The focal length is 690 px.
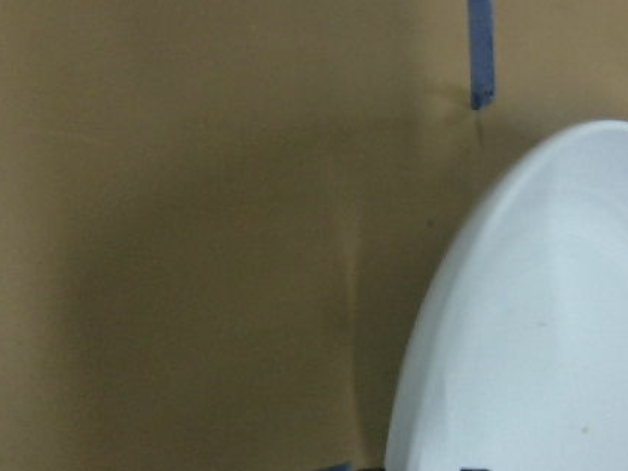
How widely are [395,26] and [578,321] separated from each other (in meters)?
0.118

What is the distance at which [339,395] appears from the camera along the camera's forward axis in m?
0.210

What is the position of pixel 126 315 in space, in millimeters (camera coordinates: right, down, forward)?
(-49, 21, 186)

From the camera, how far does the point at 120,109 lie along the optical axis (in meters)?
0.184

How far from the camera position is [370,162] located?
0.212 m

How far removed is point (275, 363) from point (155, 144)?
70mm

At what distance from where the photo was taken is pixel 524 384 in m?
0.228

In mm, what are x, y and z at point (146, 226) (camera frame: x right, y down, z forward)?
(-44, -2, 187)

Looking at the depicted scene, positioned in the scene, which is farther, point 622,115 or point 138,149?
point 622,115

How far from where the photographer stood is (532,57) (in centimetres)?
23.5

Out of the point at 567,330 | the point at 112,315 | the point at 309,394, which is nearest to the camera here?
the point at 112,315

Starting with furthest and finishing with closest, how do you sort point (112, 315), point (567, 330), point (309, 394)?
1. point (567, 330)
2. point (309, 394)
3. point (112, 315)

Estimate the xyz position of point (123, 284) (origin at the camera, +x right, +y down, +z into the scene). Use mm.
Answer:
(-50, 13, 186)

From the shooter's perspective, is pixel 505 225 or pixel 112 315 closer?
pixel 112 315

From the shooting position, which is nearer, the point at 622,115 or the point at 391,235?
the point at 391,235

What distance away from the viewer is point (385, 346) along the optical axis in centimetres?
21.6

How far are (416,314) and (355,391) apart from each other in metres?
0.032

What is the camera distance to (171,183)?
0.622 feet

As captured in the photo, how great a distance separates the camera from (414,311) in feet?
0.720

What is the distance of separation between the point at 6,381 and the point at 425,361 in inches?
4.59

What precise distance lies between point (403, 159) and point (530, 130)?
0.172 feet

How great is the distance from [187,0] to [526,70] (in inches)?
4.53

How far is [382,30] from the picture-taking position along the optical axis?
212mm
